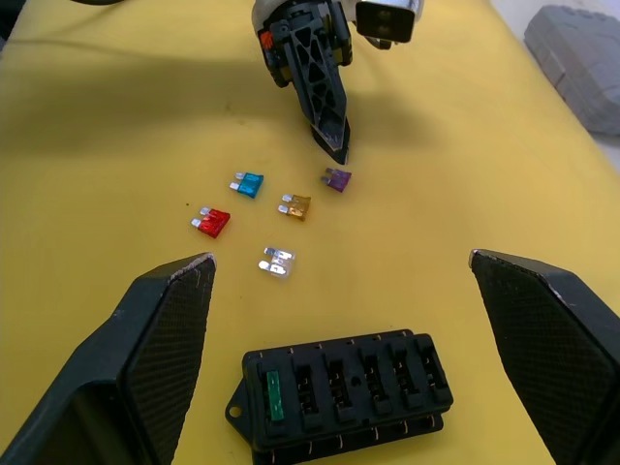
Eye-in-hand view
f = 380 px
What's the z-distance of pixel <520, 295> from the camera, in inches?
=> 3.1 in, roughly.
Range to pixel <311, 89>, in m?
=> 0.257 m.
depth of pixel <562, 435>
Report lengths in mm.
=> Approximately 68 mm.
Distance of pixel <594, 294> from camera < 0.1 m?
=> Yes.
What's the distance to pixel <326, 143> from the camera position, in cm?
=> That's 26.8 cm.
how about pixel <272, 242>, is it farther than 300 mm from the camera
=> No.
